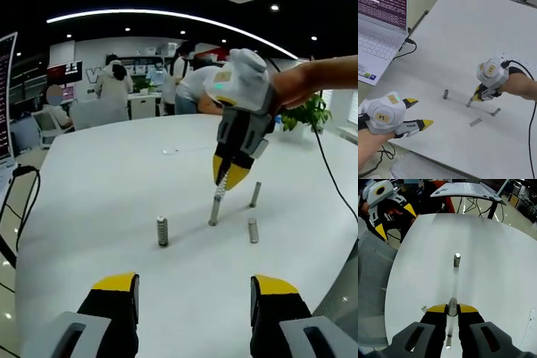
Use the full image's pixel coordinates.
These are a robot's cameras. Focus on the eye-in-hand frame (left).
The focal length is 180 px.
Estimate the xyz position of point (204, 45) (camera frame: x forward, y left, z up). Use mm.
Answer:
(5074, -711, 4645)

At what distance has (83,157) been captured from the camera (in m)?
0.606

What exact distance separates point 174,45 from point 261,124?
631.2 centimetres

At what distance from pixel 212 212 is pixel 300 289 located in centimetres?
19.8

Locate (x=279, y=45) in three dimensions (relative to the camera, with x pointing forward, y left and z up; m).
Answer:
(4.066, -3.015, 4.377)

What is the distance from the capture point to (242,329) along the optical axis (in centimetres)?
15.8

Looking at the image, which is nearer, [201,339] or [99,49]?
[201,339]

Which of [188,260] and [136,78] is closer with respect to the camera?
[188,260]

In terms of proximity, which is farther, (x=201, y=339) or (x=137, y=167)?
(x=137, y=167)

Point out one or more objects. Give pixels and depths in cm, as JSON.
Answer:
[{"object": "loose spring", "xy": [253, 230], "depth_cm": 30.3}]

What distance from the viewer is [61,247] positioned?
0.868ft

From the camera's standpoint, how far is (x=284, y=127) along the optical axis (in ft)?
2.592

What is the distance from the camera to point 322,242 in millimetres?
266

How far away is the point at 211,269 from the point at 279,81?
0.291 meters

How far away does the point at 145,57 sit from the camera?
15.677ft

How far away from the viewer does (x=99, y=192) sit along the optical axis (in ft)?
1.363

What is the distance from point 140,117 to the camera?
290.5cm

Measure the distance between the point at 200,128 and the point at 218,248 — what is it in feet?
2.451
